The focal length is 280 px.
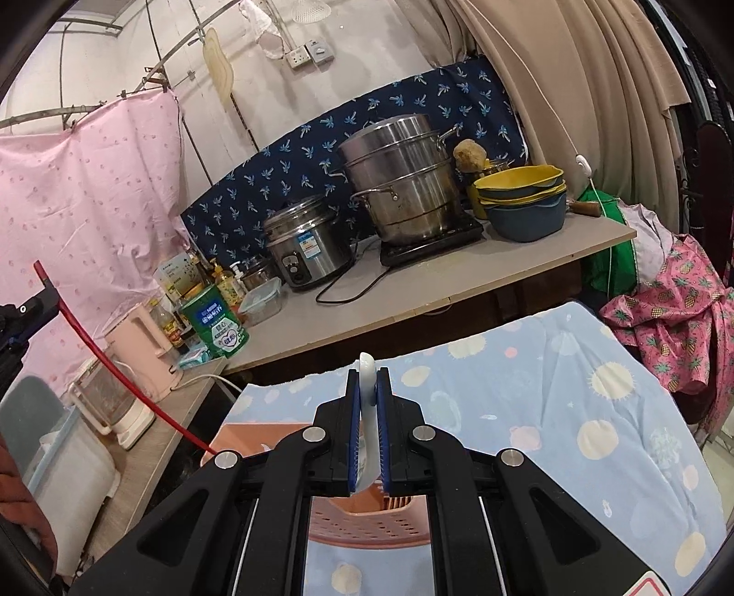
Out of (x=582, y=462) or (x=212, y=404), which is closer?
(x=582, y=462)

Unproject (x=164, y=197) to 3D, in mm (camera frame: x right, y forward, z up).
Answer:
(-883, 925, 476)

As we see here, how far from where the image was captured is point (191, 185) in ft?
3.571

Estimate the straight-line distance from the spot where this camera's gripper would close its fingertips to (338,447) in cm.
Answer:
5.9

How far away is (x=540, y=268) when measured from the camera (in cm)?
48.5

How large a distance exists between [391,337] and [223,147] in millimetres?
1118

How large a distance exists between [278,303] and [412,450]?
82.1 centimetres

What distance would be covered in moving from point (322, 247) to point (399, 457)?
81.3cm

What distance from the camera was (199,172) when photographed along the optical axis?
1057 millimetres

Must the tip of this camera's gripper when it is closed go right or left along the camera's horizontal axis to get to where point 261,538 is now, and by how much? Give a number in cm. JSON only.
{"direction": "left", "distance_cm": 2.1}

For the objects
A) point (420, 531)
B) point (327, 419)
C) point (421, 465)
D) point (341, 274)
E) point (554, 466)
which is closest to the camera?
point (421, 465)

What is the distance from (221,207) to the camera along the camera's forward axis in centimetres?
104.8

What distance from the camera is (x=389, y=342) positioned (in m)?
0.636

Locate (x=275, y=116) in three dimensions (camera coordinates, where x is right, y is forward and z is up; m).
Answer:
(-0.392, 0.945, 0.800)

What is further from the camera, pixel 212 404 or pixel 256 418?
pixel 212 404

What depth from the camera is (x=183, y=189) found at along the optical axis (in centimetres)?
106.6

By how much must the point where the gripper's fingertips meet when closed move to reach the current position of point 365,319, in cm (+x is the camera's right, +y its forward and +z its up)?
(-0.7, 45.7, 1.3)

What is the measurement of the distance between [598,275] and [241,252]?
1359mm

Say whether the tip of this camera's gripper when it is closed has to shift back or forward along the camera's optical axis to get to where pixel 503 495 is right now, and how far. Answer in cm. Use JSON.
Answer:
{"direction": "back", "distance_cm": 7.8}

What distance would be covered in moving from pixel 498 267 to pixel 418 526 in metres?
0.504

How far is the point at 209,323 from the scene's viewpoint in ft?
2.181

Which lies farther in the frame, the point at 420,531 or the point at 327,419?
the point at 420,531

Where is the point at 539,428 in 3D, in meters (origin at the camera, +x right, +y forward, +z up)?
(0.189, 0.254, -0.134)

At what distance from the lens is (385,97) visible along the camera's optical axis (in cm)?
80.8

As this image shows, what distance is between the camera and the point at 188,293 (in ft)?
3.259

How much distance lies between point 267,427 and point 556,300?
0.727 meters

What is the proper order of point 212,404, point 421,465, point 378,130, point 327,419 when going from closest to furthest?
point 421,465
point 327,419
point 378,130
point 212,404
